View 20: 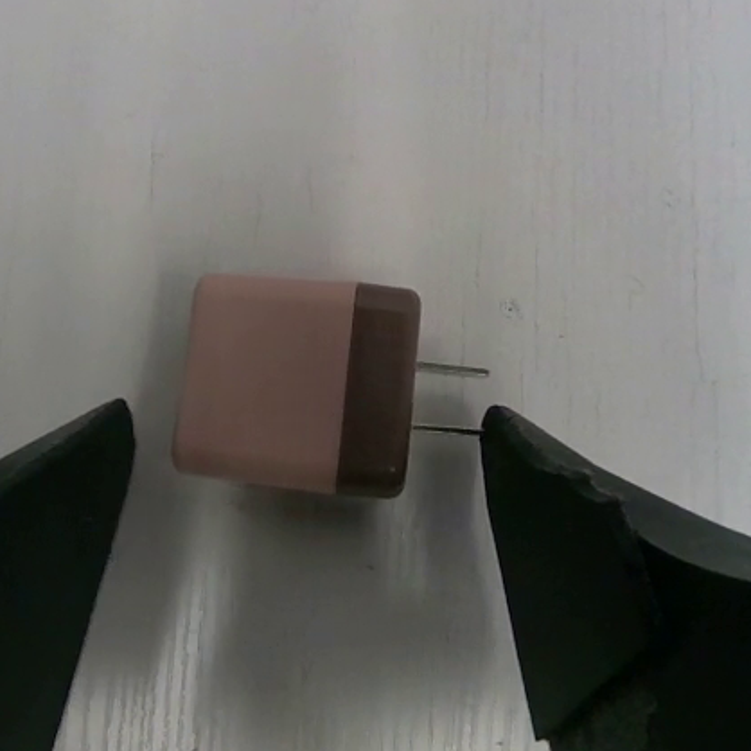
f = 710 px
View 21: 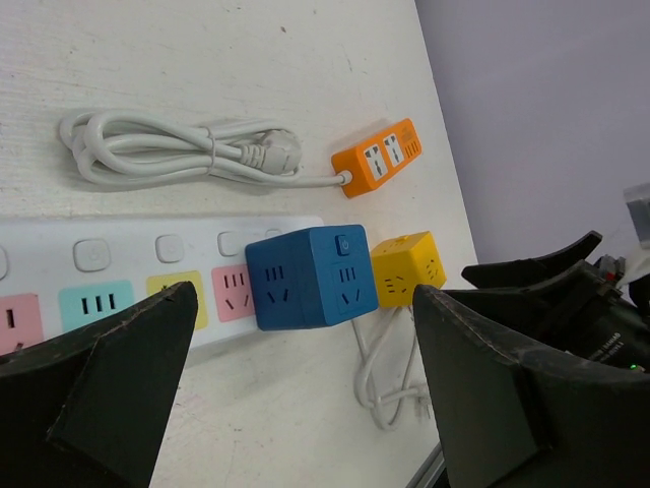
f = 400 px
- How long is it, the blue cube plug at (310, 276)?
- approx. 0.082m
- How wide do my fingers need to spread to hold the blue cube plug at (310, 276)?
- approx. 0.057m
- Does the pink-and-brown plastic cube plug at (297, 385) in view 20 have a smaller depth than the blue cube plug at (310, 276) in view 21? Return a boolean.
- true
